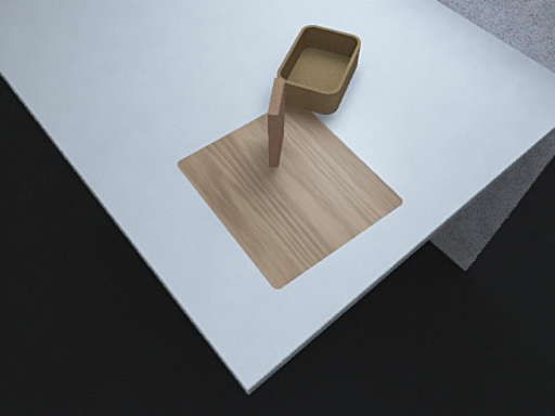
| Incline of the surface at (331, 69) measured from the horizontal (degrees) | 0 deg |
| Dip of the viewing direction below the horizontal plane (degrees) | 58 deg |
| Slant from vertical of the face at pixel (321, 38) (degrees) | 0 deg |
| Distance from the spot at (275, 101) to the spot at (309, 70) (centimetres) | 27.9 cm |
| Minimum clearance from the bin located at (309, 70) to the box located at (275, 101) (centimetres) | 7.5 cm |
